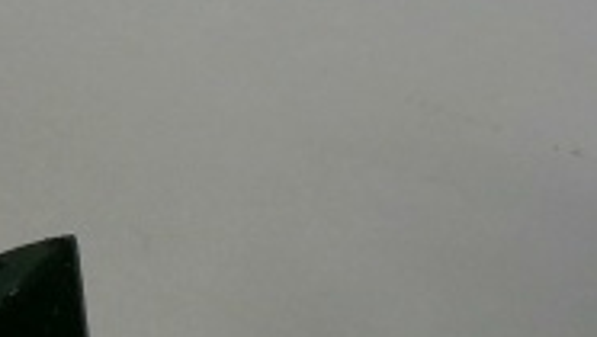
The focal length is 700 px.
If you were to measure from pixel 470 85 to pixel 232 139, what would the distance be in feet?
0.239

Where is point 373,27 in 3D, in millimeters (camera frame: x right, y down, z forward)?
(26, -47, 237)

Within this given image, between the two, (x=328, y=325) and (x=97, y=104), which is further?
(x=97, y=104)

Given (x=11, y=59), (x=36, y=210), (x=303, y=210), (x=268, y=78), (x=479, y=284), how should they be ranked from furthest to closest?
1. (x=11, y=59)
2. (x=268, y=78)
3. (x=36, y=210)
4. (x=303, y=210)
5. (x=479, y=284)

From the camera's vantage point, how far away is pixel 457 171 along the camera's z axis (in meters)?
0.185

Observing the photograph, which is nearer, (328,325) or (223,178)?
(328,325)

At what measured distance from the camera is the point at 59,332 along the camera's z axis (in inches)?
3.38

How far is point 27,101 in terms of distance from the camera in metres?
0.246

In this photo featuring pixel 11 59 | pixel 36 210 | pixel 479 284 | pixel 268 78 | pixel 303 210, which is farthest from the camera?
pixel 11 59

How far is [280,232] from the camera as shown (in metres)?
0.182

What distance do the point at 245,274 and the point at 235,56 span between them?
92 mm

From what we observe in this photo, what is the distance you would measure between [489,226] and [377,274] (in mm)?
31

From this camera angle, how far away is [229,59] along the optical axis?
0.240 metres

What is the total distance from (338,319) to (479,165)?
2.31 inches

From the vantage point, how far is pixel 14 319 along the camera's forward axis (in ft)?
0.251

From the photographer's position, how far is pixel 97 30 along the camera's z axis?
0.269 m

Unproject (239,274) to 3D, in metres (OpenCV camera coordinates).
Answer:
(-0.015, 0.027, 0.175)

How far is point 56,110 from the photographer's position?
0.784 ft

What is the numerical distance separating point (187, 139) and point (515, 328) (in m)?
0.113

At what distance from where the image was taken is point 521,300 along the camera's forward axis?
0.506 ft

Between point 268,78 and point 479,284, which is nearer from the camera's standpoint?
point 479,284

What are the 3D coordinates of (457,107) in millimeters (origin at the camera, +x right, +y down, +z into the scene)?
(46, -18, 202)

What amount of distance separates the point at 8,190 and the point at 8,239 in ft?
0.067
